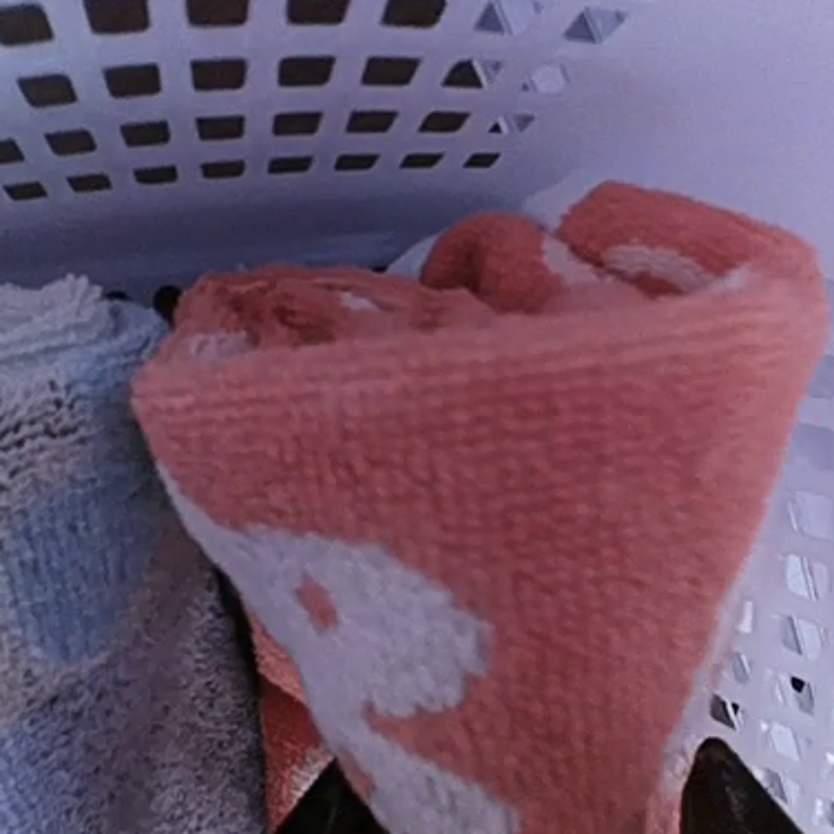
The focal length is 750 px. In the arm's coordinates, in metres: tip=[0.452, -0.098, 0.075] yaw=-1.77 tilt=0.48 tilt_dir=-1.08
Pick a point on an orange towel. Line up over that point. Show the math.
Orange towel: pixel (476, 485)
Spot straight below the gripper: (536, 777)
Error right in the image ≈ -0.014 m
Error up in the image ≈ 0.049 m
Image right, in the arm's axes = (cos(yaw), sin(yaw)) = (cos(-1.77), sin(-1.77)) = (-0.198, -0.980)
Image up, in the arm's axes = (-sin(yaw), cos(yaw)) = (0.980, -0.198)
Move = error right × image right + error up × image up = -0.014 × (-0.198, -0.980) + 0.049 × (0.980, -0.198) = (0.051, 0.004) m
New position = tip + move = (0.452, -0.098) + (0.051, 0.004) = (0.503, -0.094) m
Length of the move = √(0.051² + 0.004²) = 0.051 m
Lined up before moving (within 0.02 m)? 0.051 ≥ 0.02, so no
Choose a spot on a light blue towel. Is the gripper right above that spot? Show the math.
Light blue towel: pixel (34, 706)
Spot straight below the gripper: (536, 777)
Error right in the image ≈ -0.059 m
Error up in the image ≈ 0.024 m
Image right, in the arm's axes = (cos(yaw), sin(yaw)) = (cos(-1.77), sin(-1.77)) = (-0.198, -0.980)
Image up, in the arm's axes = (-sin(yaw), cos(yaw)) = (0.980, -0.198)
Move = error right × image right + error up × image up = -0.059 × (-0.198, -0.980) + 0.024 × (0.980, -0.198) = (0.035, 0.053) m
New position = tip + move = (0.452, -0.098) + (0.035, 0.053) = (0.487, -0.045) m
Length of the move = √(0.035² + 0.053²) = 0.064 m
Lined up (within 0.02 m)? 0.064 ≥ 0.02, so no
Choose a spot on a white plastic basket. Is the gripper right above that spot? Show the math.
White plastic basket: pixel (142, 69)
Spot straight below the gripper: (536, 777)
Error right in the image ≈ -0.043 m
Error up in the image ≈ 0.090 m
Image right, in the arm's axes = (cos(yaw), sin(yaw)) = (cos(-1.77), sin(-1.77)) = (-0.198, -0.980)
Image up, in the arm's axes = (-sin(yaw), cos(yaw)) = (0.980, -0.198)
Move = error right × image right + error up × image up = -0.043 × (-0.198, -0.980) + 0.090 × (0.980, -0.198) = (0.097, 0.024) m
New position = tip + move = (0.452, -0.098) + (0.097, 0.024) = (0.549, -0.074) m
Length of the move = √(0.097² + 0.024²) = 0.100 m
Lined up (within 0.02 m)? 0.100 ≥ 0.02, so no
